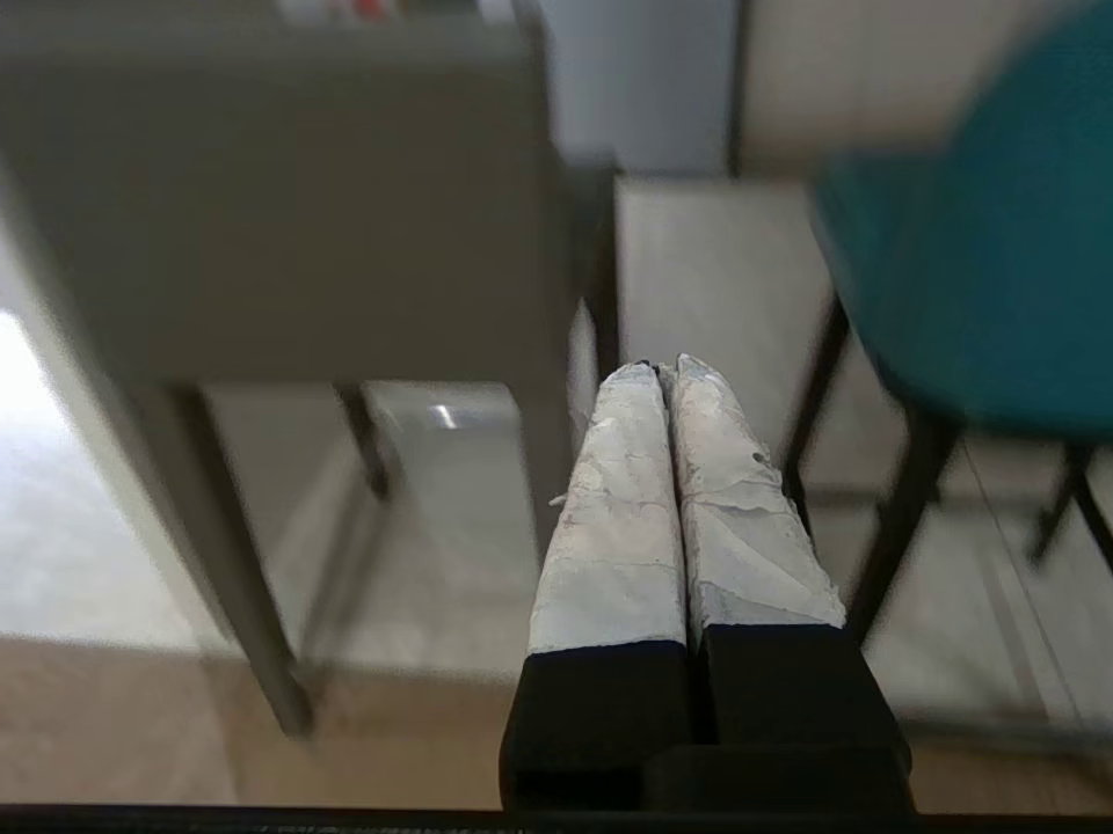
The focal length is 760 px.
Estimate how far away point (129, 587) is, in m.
1.109
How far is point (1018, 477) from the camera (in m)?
1.260
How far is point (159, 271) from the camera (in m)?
0.522
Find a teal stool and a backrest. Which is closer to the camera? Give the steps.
Teal stool: at (1085, 264), depth ~ 41.7 cm
Backrest: at (282, 181), depth ~ 47.3 cm
Comparison: 41.7 < 47.3
Closer: teal stool
